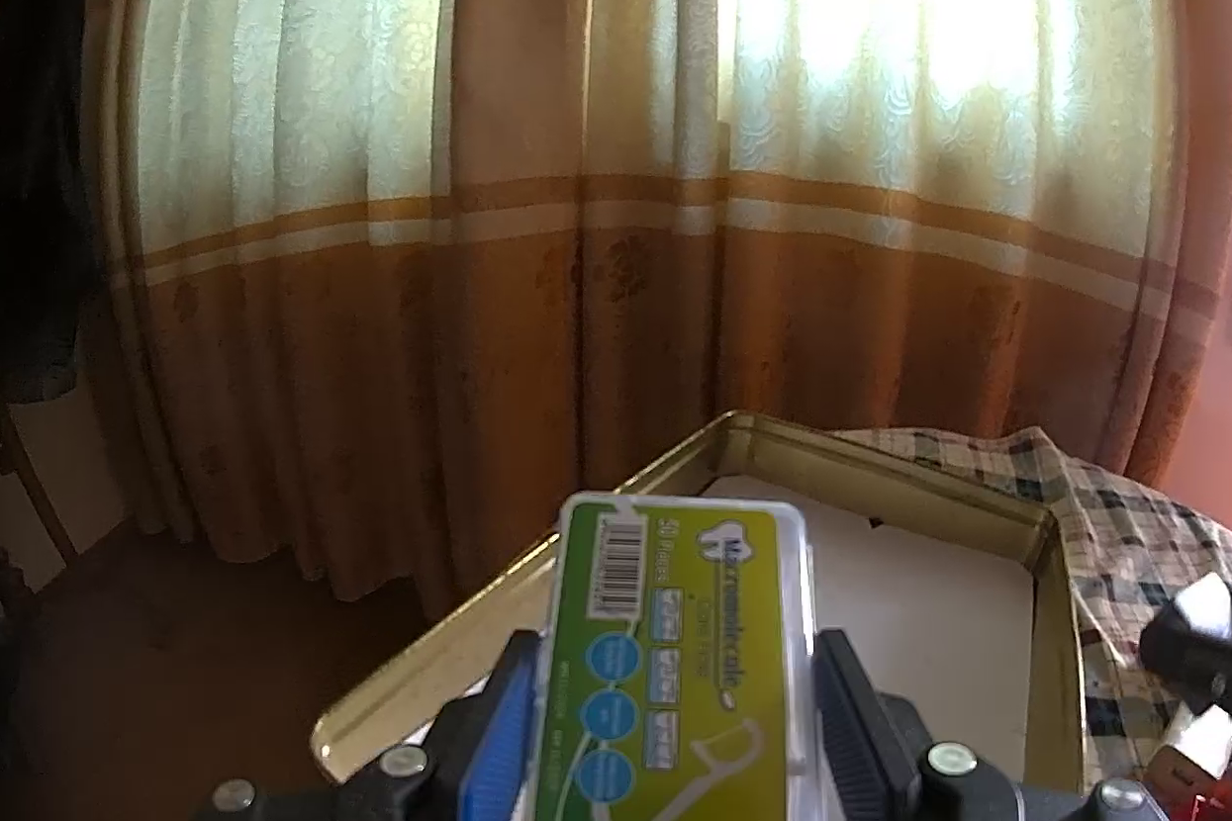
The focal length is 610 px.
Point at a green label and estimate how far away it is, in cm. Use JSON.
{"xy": [664, 745], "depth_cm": 9.6}
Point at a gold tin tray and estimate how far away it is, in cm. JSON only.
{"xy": [406, 690], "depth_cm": 16.5}
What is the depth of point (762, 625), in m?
0.109
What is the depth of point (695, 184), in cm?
60.3
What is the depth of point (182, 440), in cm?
96.4
